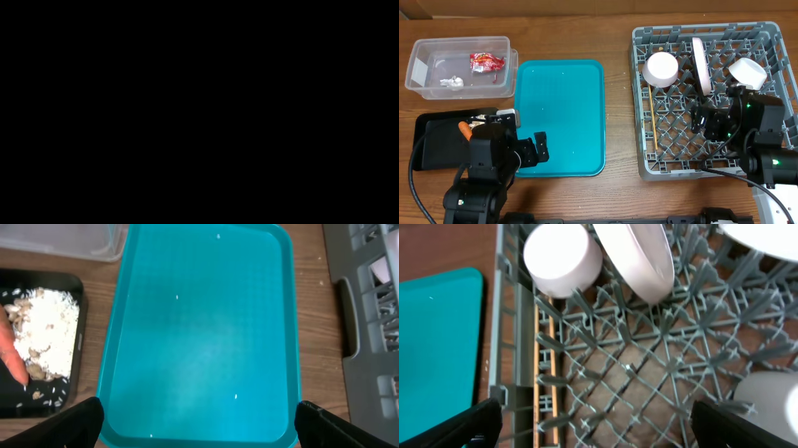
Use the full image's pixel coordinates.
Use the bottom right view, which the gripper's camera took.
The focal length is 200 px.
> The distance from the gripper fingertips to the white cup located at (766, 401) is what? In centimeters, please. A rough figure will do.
approx. 18 centimeters
